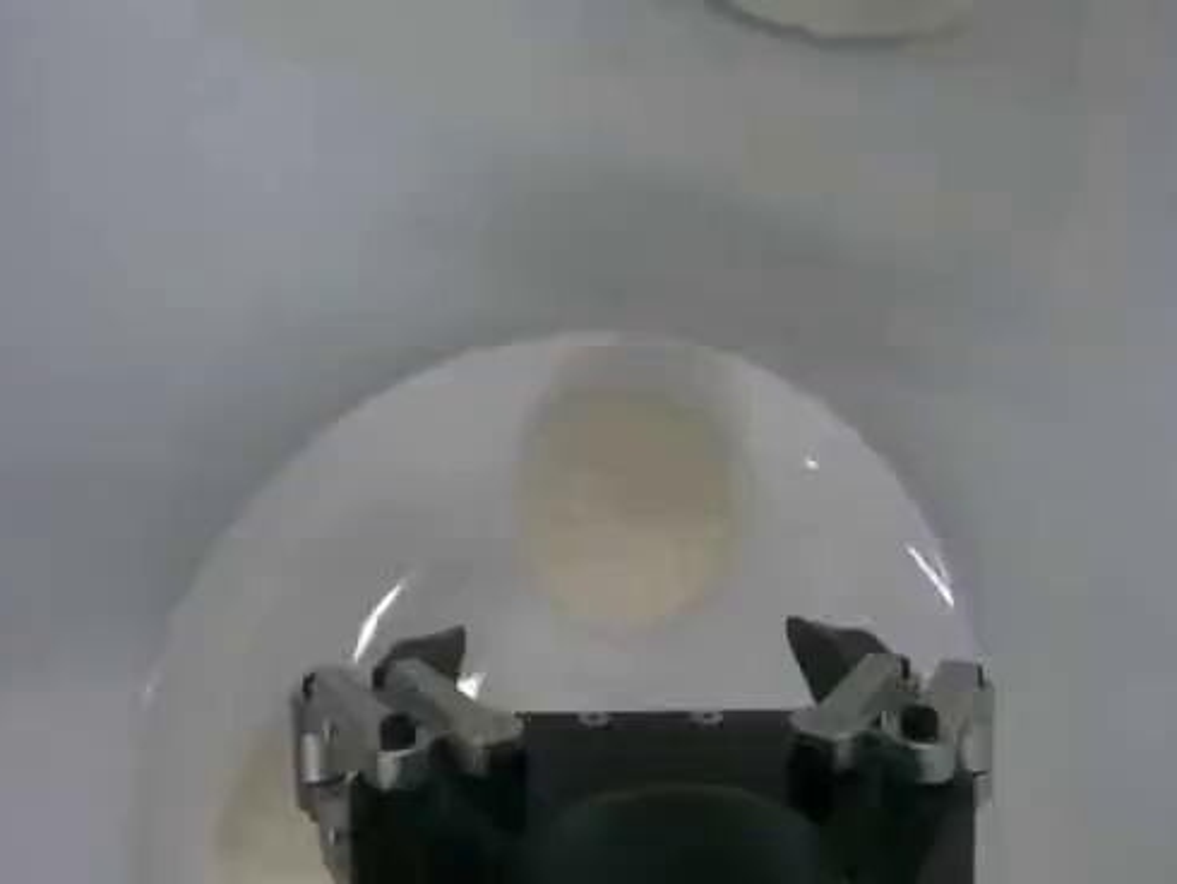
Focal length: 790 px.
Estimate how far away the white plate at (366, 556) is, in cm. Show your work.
Actual size ~ 25.7 cm
Edges: (154, 673), (877, 458)
Size in pixels = sqrt((877 - 154)**2 + (673 - 458)**2) = 754 px
Depth = focal length * actual size / size in pixels = 790 * 25.7 / 754 = 26.9 cm
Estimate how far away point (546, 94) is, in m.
0.294
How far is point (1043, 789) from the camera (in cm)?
34.7
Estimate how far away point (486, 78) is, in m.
0.288
